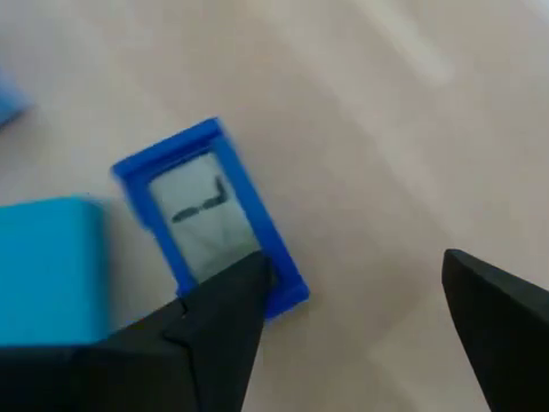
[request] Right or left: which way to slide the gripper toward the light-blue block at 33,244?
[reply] left
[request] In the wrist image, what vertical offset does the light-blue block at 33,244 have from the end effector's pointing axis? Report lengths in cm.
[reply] 0.9 up
